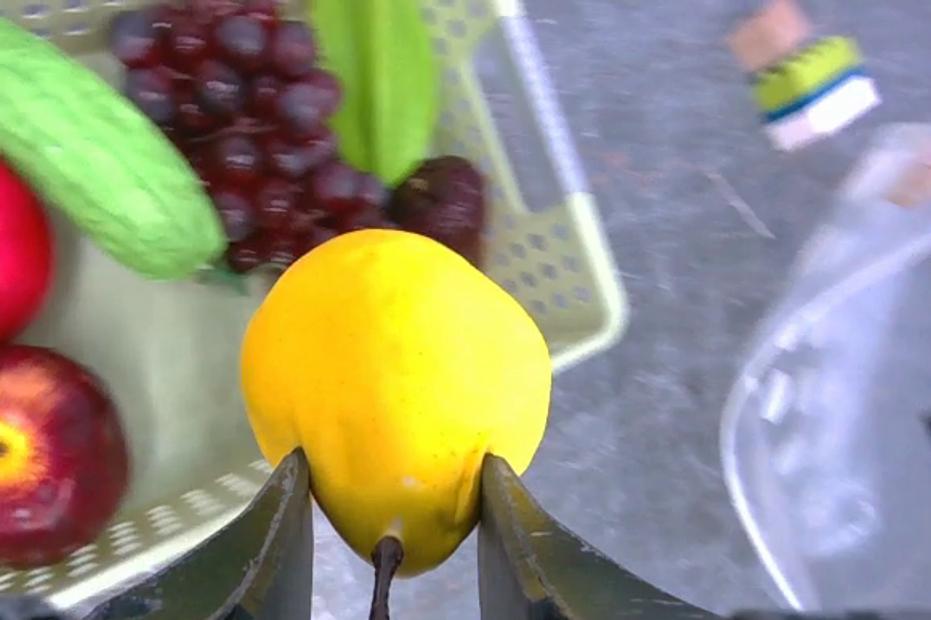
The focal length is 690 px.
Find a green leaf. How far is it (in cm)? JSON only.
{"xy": [377, 55], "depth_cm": 29.5}
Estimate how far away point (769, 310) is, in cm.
45.7
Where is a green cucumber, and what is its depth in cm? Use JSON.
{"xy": [37, 104], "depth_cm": 22.3}
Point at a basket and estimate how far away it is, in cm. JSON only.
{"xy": [156, 340], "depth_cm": 30.3}
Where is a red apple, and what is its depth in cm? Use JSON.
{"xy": [5, 439], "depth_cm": 20.4}
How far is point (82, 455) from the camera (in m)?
0.22
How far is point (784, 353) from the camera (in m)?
0.46
